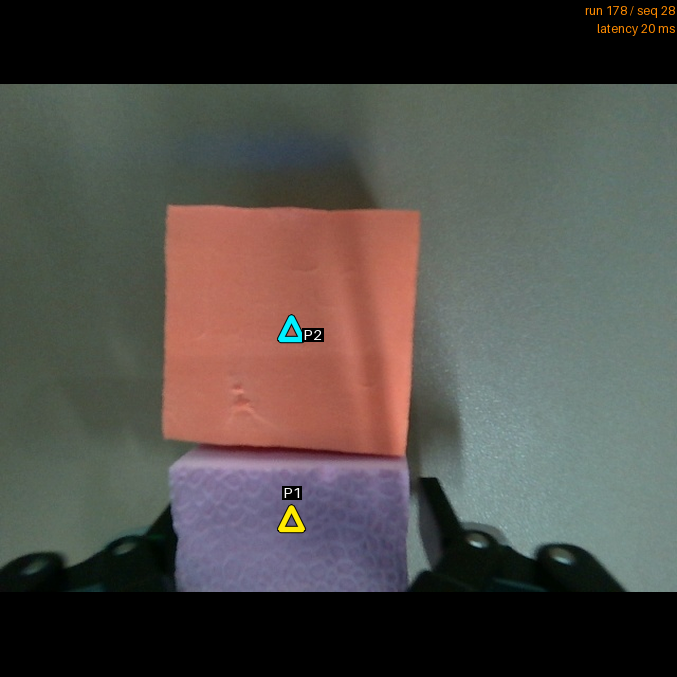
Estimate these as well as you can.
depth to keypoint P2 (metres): 0.100
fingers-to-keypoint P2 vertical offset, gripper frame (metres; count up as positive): +0.070
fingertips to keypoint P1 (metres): 0.065
